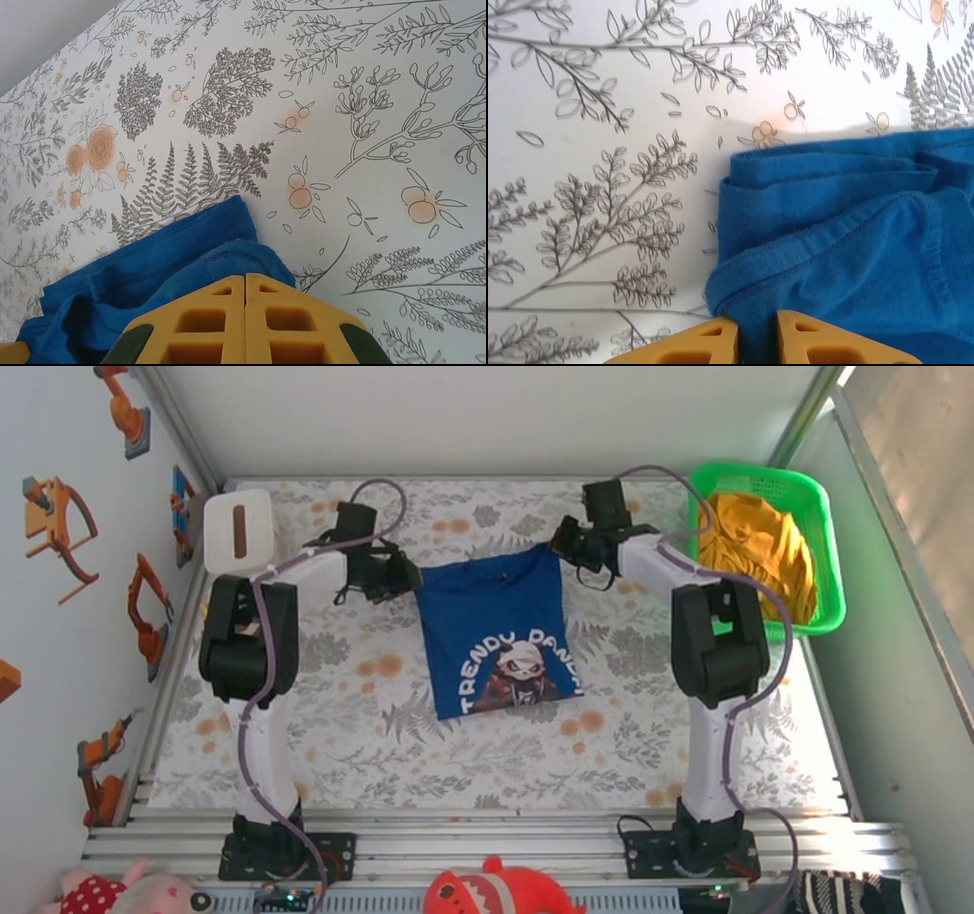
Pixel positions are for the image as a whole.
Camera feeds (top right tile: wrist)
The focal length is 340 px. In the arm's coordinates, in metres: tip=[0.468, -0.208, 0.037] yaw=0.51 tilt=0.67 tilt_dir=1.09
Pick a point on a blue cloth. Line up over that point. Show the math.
Blue cloth: pixel (867, 246)
Where the gripper would land: (759, 328)
Offset right in the image ≈ 0.045 m
Offset up in the image ≈ 0.017 m
Image right, in the arm's axes = (cos(yaw), sin(yaw)) = (cos(0.51), sin(0.51)) = (0.873, 0.488)
Image up, in the arm's axes = (-sin(yaw), cos(yaw)) = (-0.488, 0.873)
Move = offset right * image right + offset up * image up = 0.045 * (0.873, 0.488) + 0.017 * (-0.488, 0.873) = (0.031, 0.037) m
Target = tip + move = (0.468, -0.208) + (0.031, 0.037) = (0.499, -0.171) m
Length of the move = sqrt(0.031^2 + 0.037^2) = 0.048 m
Already lined up (within 0.02 m)? 0.048 >= 0.02, so no
